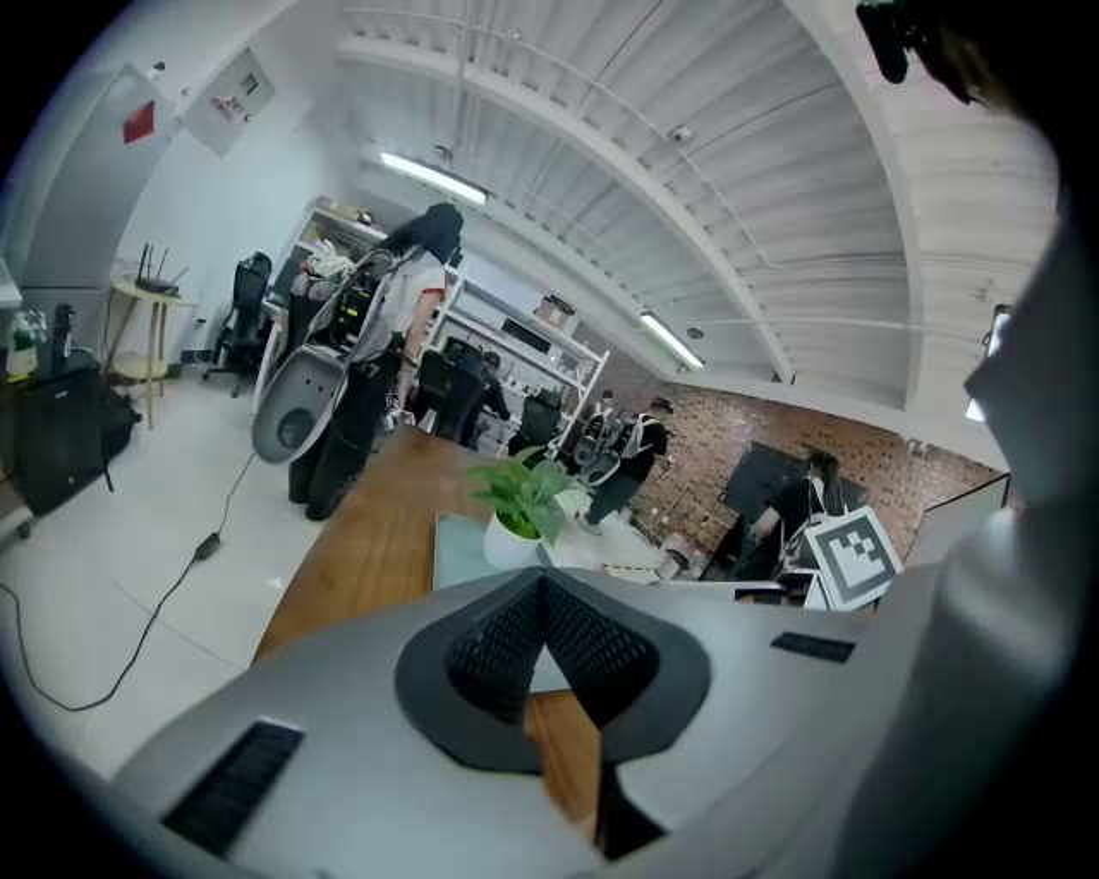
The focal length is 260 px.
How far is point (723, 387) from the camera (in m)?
3.538
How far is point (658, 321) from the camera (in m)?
2.716
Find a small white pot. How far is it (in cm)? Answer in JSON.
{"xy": [509, 550], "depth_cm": 42.5}
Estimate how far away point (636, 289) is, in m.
3.178
